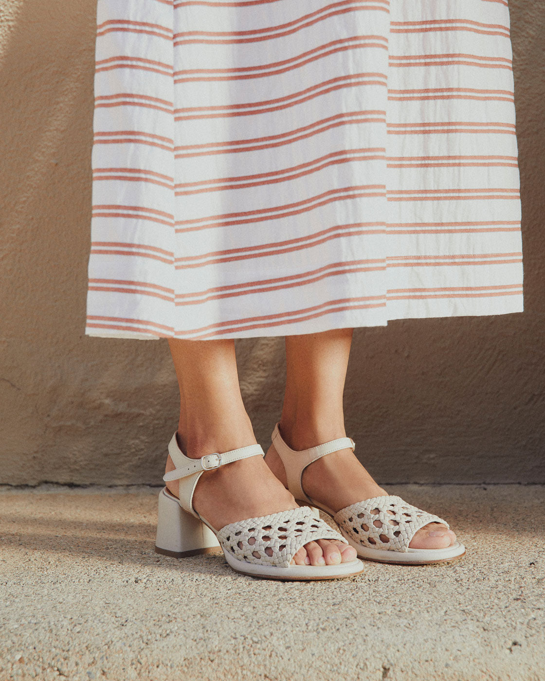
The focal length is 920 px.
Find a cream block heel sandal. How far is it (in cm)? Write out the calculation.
Pixel: (241, 536)
Edge pixels: (159, 493), (357, 573)
Span in pixels = √((357 - 159)² + (573 - 493)²) = 214 px
Actual span ≈ 22.5 cm
Distance from the camera = focal length · actual span / span in pixels = 920 · 22.5 / 214 = 96.7 cm
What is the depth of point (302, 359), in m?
1.095
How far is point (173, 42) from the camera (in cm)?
95.5
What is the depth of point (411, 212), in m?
1.043
